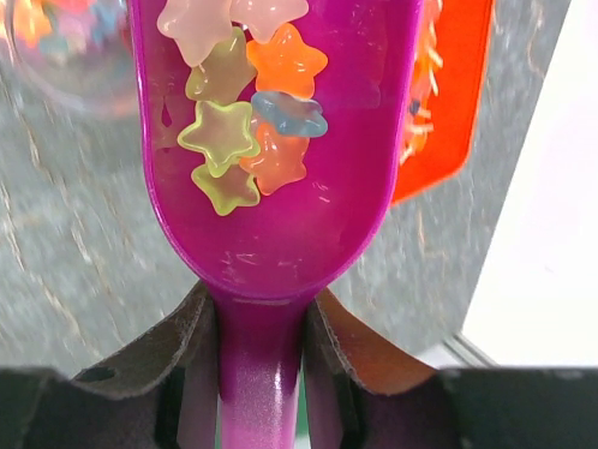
point (88, 275) depth from viewpoint (cm):
35
farther item, point (252, 149) vs point (374, 269):
point (374, 269)
farther of point (568, 318) and point (348, 389):
point (568, 318)
